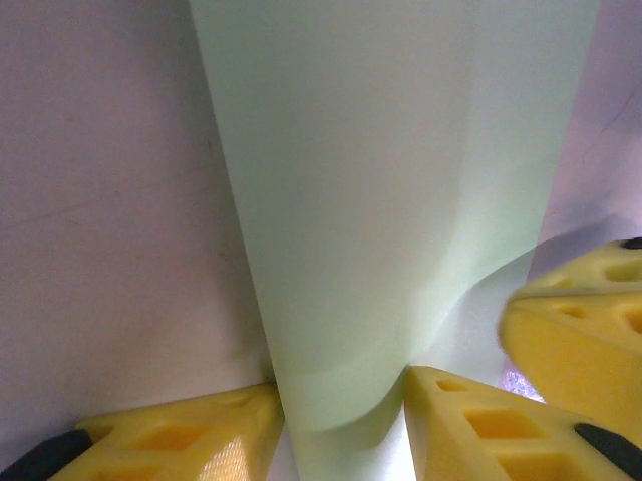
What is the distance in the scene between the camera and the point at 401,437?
11.2 centimetres

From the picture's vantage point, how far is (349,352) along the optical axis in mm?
84

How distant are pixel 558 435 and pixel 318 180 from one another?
54 millimetres

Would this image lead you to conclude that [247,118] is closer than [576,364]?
Yes

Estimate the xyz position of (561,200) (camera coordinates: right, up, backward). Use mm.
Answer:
(71, 12, -116)

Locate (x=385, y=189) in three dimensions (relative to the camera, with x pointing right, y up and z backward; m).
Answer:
(0.012, 0.009, -0.073)

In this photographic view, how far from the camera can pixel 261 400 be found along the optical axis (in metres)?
0.08

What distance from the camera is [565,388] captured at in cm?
8.9

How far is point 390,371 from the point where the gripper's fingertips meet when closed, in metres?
0.01

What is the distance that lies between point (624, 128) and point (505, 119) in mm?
61

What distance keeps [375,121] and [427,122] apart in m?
0.01

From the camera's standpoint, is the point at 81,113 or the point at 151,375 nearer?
the point at 81,113

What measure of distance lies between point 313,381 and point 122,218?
0.167 feet

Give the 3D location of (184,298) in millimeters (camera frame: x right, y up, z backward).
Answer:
(-23, -10, -66)

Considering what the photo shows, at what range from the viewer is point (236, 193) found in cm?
6.0

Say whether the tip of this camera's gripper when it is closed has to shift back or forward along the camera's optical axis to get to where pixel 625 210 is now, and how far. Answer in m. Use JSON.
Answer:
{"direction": "forward", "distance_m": 0.052}

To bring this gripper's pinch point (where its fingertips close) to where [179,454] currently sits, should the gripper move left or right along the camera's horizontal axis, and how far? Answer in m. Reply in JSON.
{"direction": "left", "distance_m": 0.023}

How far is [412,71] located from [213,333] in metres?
0.06

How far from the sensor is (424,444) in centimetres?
7.8

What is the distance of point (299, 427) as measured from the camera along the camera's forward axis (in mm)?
90

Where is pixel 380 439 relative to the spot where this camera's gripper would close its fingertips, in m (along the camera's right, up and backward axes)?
(0.014, -0.019, -0.011)

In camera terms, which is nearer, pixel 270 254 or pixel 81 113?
pixel 81 113

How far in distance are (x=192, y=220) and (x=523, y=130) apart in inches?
2.95

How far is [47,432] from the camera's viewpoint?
64 millimetres

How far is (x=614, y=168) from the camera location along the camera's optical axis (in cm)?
12.5
